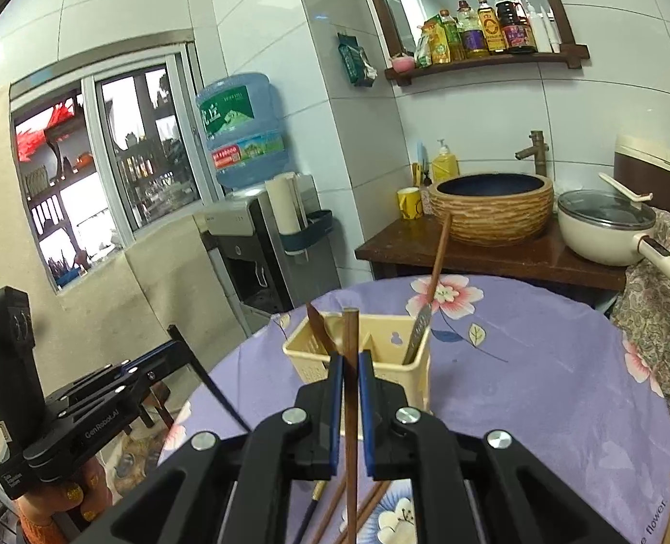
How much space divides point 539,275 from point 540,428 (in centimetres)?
43.0

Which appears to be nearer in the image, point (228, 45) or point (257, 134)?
point (257, 134)

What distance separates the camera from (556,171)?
0.764 m

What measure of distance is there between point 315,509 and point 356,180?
2.870 ft

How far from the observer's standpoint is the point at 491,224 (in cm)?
63.9

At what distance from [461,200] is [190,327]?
1.020m

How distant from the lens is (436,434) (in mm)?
67

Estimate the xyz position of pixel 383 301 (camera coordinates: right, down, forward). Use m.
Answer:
(0.099, 0.059, 0.596)

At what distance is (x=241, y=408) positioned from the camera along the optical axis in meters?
0.426

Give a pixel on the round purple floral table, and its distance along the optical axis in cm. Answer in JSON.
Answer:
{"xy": [545, 368], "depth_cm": 31.9}

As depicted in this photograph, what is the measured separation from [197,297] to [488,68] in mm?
1357

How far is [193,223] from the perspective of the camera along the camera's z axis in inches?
40.12

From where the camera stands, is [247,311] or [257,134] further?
[247,311]

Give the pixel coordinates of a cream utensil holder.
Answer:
(377, 358)

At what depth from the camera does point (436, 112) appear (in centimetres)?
96.0

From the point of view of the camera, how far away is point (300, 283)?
3.294 feet

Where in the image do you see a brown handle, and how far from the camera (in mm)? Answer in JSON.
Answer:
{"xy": [437, 266], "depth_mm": 265}

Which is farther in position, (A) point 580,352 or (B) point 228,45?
(B) point 228,45

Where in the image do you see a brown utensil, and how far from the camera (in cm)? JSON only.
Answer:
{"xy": [321, 331], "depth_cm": 34.0}

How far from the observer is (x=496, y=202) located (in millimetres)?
608

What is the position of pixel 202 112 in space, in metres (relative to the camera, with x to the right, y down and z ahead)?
(-0.436, -0.519, 0.793)

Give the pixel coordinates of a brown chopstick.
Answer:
(351,440)
